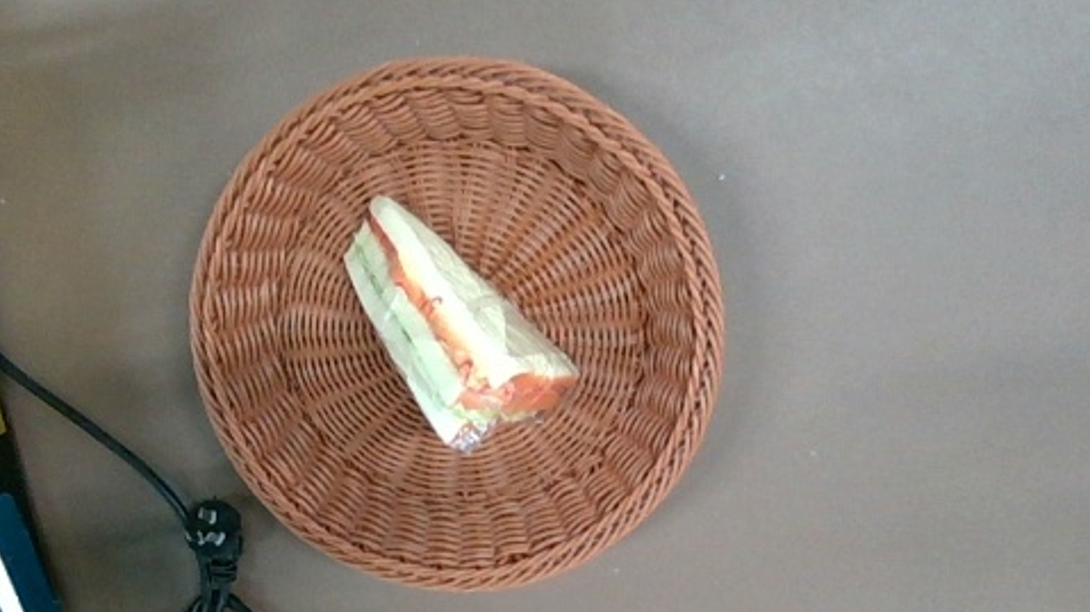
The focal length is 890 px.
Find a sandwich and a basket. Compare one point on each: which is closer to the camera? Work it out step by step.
Sandwich: at (453, 326), depth ≈ 42.7 cm
Basket: at (290, 449), depth ≈ 53.5 cm
Depths: 42.7 < 53.5
Answer: sandwich
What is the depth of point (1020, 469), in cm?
52.5
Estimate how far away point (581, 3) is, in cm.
47.7
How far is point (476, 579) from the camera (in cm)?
51.8
